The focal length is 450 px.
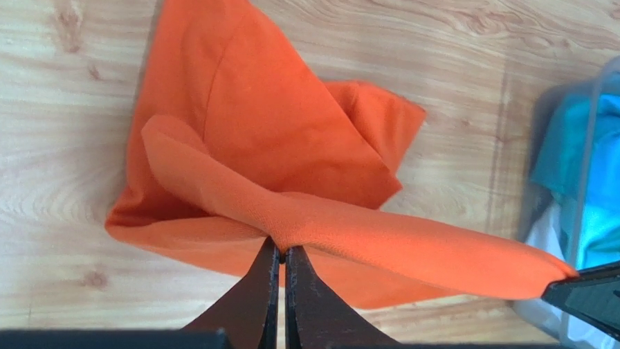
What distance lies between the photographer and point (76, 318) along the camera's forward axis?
29.9 cm

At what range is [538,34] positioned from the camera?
0.512m

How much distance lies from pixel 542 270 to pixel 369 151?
0.169m

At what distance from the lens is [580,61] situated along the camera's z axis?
55.4 centimetres

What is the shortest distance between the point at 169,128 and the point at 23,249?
124 millimetres

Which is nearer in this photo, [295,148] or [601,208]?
[295,148]

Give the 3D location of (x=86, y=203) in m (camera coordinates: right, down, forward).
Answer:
(-0.152, 0.020, 0.297)

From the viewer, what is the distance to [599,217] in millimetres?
506

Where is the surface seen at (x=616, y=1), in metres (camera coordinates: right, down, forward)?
(0.377, -0.214, 0.580)

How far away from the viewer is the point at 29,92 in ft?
0.904

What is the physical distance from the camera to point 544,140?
51.6 centimetres

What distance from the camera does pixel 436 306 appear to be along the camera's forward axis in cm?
46.9

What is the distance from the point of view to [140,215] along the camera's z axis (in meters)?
0.297

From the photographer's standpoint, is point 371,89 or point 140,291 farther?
point 371,89

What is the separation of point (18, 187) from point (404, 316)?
1.165ft

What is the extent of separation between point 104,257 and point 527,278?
0.886 ft

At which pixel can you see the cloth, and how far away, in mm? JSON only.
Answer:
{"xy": [272, 166], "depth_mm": 356}

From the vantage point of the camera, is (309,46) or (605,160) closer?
(309,46)
